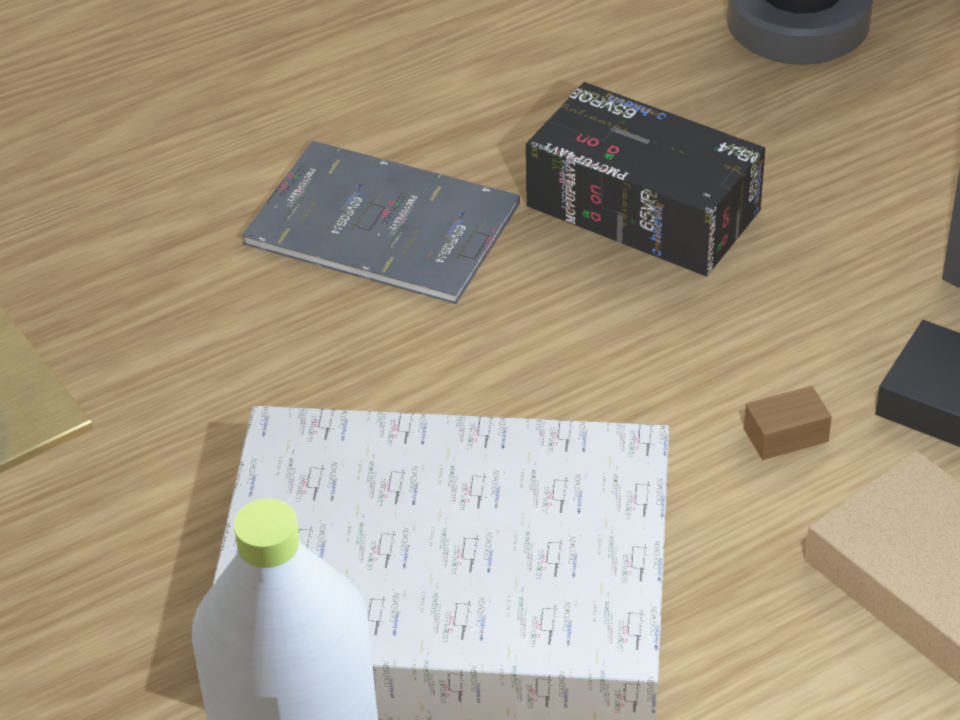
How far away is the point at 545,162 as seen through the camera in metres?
1.669

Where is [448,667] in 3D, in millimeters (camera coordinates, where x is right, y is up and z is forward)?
(-18, -180, 1342)

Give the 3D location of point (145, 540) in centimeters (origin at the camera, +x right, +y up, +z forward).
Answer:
(-21.8, -11.8, 148.9)

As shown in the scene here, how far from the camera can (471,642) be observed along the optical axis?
1355 millimetres

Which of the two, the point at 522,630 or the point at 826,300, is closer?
the point at 522,630

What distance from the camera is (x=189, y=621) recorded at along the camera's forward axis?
4.727 feet

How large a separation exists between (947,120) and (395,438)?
563 mm

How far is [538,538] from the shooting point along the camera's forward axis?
1.411m

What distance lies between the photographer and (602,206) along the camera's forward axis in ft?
5.463

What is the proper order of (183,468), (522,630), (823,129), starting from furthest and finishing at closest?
(823,129) > (183,468) > (522,630)

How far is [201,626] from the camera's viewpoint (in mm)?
1128

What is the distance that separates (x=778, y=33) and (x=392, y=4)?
32.4 cm

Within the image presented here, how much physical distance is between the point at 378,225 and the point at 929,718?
56.3 centimetres

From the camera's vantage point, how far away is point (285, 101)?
180.9 cm

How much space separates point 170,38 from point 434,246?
1.143 feet

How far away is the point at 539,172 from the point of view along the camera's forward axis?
1679 mm

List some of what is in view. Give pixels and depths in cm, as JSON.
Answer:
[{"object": "book", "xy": [382, 221], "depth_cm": 169.0}, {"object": "box", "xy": [645, 177], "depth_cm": 163.7}]

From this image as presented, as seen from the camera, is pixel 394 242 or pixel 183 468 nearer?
pixel 183 468
